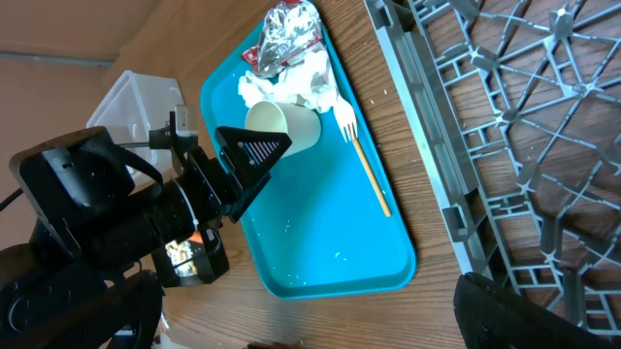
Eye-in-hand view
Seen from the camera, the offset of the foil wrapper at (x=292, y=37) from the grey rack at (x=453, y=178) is 146 millimetres left, 180 millimetres up and 132 millimetres forward.
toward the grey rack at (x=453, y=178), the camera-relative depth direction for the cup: closer
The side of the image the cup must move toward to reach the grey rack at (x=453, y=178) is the right.
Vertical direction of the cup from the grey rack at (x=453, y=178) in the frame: up
